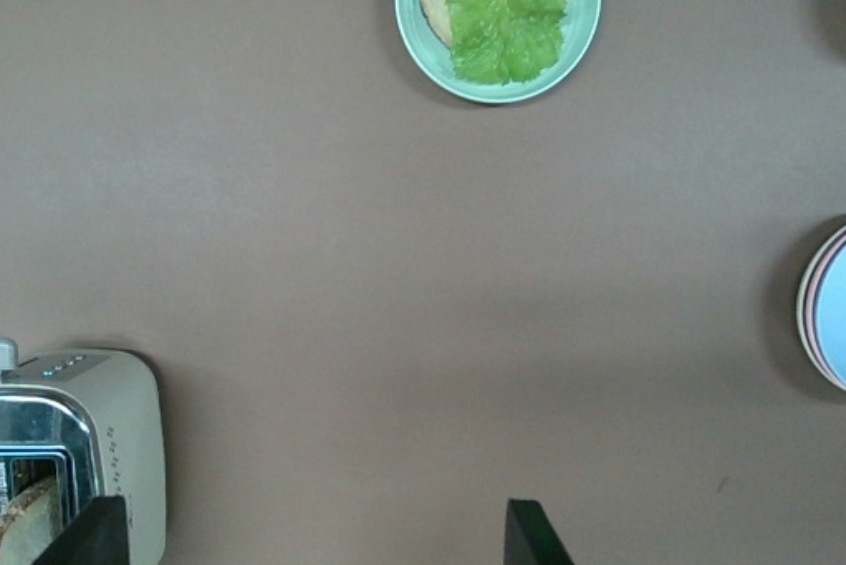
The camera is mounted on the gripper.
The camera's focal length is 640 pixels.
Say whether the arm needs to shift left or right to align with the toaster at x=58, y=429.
Left.
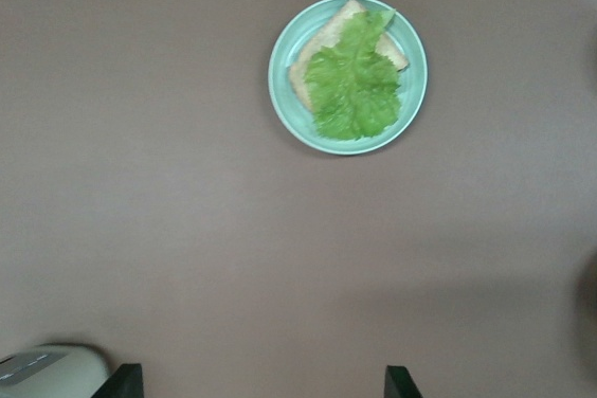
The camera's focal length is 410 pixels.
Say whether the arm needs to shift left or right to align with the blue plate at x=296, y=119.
Right.
